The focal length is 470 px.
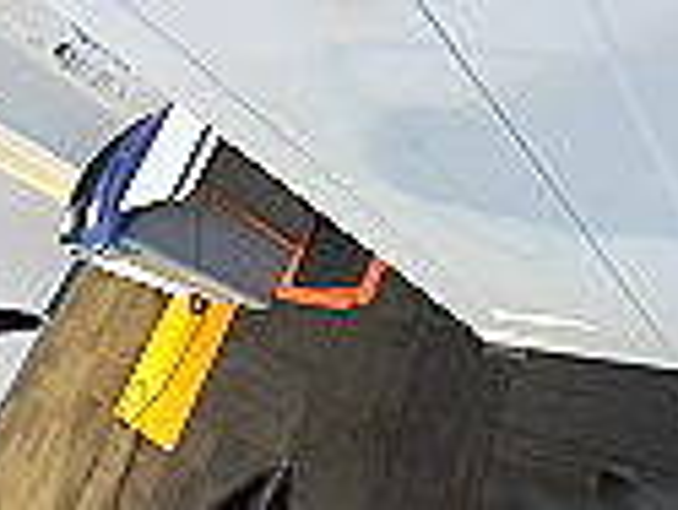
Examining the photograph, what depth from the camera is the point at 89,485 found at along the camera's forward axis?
2.085 m

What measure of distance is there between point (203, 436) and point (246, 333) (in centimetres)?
39.1

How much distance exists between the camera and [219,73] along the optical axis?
0.544m

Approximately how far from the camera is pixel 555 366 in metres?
0.990

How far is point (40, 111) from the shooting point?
1.733m

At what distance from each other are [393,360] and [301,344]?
1.334ft

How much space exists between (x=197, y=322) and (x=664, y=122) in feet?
6.619

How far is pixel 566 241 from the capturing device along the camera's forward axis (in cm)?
58.5

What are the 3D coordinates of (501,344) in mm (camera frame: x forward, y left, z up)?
(1092, -385, -212)

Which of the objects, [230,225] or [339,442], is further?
[230,225]

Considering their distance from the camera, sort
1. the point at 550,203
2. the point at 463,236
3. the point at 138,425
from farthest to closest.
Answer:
the point at 138,425 > the point at 463,236 > the point at 550,203

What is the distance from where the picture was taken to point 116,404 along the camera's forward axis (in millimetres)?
2322

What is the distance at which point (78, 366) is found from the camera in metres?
2.928

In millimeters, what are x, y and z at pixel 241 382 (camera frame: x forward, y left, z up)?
(1713, 347, -458)

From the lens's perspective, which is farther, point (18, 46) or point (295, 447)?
point (18, 46)

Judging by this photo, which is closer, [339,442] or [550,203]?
[550,203]

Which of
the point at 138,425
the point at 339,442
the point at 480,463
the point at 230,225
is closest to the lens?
the point at 480,463

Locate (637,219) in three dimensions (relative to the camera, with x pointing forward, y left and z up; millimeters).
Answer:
(490, -322, 38)

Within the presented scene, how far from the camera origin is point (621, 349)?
85.6cm

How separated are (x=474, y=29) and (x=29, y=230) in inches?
85.29

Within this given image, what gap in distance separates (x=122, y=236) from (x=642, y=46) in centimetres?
144.0

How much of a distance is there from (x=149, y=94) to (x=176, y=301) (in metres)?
1.026

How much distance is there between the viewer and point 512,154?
47.2 centimetres
